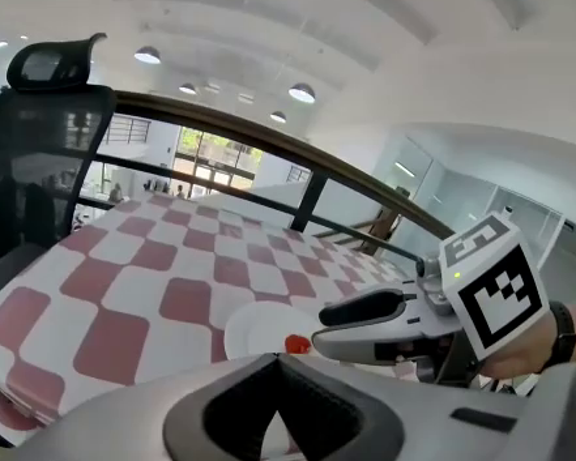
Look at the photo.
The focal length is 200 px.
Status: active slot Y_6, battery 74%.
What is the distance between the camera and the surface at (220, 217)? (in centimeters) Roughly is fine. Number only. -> 54
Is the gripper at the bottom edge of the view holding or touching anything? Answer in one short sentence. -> The gripper at the bottom edge doesn't appear to be holding anything.
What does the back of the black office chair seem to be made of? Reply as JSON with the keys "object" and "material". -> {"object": "office chair back", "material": "mesh"}
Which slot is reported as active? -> Slot Y_6
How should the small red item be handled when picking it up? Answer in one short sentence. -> Grip it gently and lift it slowly, since it may be soft and easily squashed.
